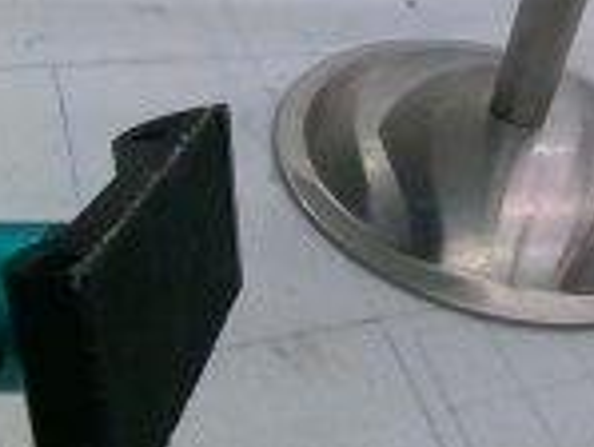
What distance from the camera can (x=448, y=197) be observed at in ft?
0.821

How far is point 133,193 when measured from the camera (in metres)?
0.081

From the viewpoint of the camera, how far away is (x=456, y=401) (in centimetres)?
20.6

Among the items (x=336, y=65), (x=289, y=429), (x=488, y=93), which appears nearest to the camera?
(x=289, y=429)

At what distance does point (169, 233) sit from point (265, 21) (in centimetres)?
26.0

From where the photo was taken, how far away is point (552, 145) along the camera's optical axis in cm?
26.8

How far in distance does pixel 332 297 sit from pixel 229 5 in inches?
6.18

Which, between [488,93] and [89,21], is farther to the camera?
[89,21]

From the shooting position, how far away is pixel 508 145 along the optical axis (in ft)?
0.867

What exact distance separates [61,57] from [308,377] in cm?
15.1

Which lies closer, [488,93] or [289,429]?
[289,429]

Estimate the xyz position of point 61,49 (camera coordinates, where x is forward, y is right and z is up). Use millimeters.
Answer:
(301, -77, 59)

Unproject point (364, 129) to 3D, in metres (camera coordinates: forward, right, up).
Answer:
(0.275, 0.022, 0.030)

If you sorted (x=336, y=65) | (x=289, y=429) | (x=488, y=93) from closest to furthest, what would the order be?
1. (x=289, y=429)
2. (x=488, y=93)
3. (x=336, y=65)

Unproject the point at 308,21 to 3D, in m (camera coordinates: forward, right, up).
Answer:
(0.338, 0.005, 0.079)

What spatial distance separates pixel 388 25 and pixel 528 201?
12.1 centimetres

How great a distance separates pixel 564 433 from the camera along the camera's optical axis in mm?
201

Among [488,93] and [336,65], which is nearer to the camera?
[488,93]

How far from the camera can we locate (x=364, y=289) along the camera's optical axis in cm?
23.0

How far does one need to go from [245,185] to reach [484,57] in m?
0.116

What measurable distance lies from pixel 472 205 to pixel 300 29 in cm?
11.9

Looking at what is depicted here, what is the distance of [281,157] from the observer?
0.264 m

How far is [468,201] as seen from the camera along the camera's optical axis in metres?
0.250
